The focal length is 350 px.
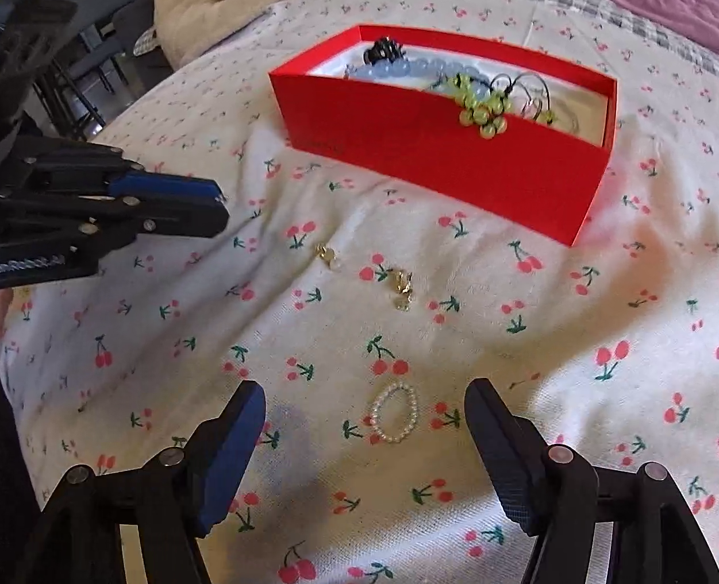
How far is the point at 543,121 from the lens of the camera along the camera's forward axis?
0.147 meters

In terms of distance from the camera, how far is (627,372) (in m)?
0.101

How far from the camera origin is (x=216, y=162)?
21.6 centimetres

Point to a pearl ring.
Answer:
(393, 413)

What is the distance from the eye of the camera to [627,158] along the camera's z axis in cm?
16.4

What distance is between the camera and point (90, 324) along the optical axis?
0.163 meters

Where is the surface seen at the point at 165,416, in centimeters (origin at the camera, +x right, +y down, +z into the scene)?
(-8.3, 5.3, 12.8)

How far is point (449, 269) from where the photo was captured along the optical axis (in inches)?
5.80

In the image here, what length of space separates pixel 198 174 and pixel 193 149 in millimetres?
42

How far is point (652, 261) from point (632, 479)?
0.111 m

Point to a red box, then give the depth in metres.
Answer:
(438, 159), 0.153 metres

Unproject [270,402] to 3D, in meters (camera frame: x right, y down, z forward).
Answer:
(-0.035, 0.043, 0.130)

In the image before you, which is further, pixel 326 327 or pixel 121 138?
pixel 121 138

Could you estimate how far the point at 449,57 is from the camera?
0.181 metres

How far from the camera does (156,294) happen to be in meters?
0.167

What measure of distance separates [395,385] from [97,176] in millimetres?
171

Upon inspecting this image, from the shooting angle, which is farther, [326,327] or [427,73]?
[427,73]

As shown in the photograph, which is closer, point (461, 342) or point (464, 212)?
point (461, 342)

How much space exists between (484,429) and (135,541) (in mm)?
146
